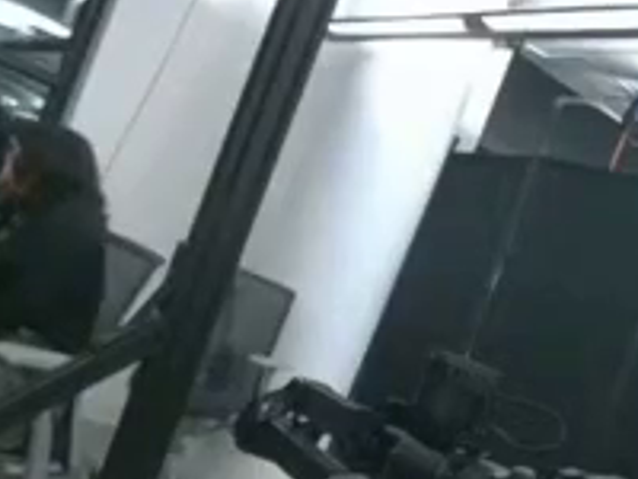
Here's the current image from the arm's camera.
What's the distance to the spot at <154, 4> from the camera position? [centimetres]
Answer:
The distance between the lens and the spot at <154, 4> is 396.3 centimetres.
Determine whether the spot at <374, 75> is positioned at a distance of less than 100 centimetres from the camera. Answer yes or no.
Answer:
No.
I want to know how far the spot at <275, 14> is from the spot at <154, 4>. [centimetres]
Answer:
The Euclidean distance from the spot at <275, 14> to the spot at <154, 4> measures 329.2 centimetres.
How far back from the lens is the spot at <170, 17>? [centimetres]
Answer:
Looking through the camera, the spot at <170, 17> is about 397.5 centimetres away.
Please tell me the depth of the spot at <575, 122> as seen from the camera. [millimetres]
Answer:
Relative to the camera, the spot at <575, 122> sits at a depth of 3603 millimetres.
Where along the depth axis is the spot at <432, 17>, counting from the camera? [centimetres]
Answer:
The camera is separated from the spot at <432, 17> by 336.3 centimetres.
